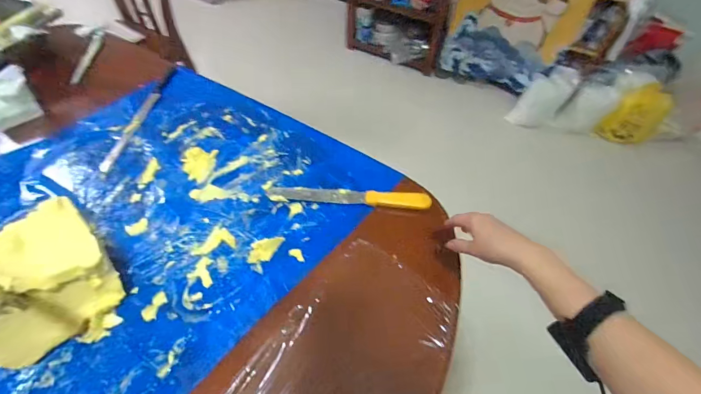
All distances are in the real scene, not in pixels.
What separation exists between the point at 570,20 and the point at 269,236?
67.06 inches

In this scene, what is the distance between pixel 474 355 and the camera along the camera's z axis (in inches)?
35.92

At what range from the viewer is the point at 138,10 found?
4.857 feet

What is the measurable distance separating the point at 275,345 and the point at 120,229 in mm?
371

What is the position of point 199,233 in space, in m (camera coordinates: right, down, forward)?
(-0.283, 0.069, 0.647)

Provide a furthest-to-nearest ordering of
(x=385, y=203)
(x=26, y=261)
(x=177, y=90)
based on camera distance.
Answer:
(x=177, y=90), (x=385, y=203), (x=26, y=261)

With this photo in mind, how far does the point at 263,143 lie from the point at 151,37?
3.605 ft

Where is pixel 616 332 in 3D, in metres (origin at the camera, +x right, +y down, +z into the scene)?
(0.261, 0.132, 0.337)

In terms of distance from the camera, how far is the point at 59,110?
0.833 meters

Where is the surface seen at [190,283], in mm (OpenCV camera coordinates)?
(-276, 150, 595)

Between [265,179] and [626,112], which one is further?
[626,112]

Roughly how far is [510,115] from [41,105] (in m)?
1.980

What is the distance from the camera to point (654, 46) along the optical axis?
1.592m

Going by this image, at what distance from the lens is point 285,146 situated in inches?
30.62

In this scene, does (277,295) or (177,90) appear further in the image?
(177,90)

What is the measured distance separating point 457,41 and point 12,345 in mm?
2024

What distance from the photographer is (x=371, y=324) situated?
57.5cm

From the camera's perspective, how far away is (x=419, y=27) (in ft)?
6.224

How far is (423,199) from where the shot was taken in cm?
69.1

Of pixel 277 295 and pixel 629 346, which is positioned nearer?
pixel 629 346

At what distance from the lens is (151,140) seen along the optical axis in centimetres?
77.1

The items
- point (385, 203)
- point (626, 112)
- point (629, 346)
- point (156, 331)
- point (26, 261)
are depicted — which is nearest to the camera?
point (629, 346)

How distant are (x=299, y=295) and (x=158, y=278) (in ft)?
0.807
